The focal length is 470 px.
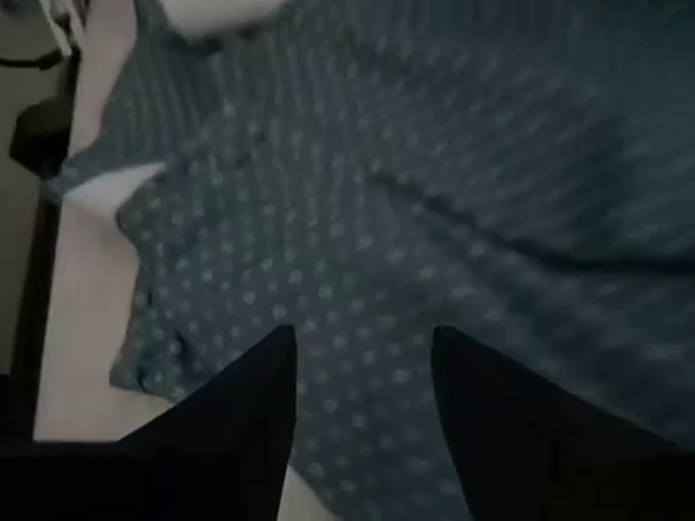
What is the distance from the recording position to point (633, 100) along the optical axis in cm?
16.8

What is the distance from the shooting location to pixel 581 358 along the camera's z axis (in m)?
0.141

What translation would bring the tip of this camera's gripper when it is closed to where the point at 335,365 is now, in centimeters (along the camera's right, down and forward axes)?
(-0.8, 1.5, 4.3)

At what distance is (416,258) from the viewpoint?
155 millimetres

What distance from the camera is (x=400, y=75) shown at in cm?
19.2

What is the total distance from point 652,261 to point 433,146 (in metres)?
0.080

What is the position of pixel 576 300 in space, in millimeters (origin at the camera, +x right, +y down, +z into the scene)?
(69, 12, 146)

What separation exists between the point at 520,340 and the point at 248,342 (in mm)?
88

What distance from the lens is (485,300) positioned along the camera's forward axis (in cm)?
15.0

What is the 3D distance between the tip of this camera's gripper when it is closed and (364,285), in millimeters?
51

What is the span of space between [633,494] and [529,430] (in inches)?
0.72

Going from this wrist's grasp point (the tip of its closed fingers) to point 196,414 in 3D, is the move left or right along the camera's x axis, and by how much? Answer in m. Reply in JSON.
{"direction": "left", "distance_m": 0.024}

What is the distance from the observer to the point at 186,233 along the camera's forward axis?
18.1 cm

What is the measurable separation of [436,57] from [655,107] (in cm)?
7.8

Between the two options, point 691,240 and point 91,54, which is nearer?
point 691,240

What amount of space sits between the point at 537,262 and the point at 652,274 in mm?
32

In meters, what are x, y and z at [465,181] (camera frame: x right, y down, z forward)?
(0.041, -0.028, 0.169)

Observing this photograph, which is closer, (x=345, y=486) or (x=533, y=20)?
(x=345, y=486)

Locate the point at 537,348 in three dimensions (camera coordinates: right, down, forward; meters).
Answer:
(0.057, 0.026, 0.144)

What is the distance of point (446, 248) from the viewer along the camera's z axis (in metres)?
0.159

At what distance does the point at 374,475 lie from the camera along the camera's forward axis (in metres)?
0.138

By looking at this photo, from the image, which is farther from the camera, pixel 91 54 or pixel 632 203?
pixel 91 54

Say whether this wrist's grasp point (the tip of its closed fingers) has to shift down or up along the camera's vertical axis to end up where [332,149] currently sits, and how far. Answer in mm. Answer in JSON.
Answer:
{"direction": "up", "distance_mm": 62}

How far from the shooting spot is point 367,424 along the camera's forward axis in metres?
0.144

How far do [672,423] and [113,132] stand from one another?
0.231 m
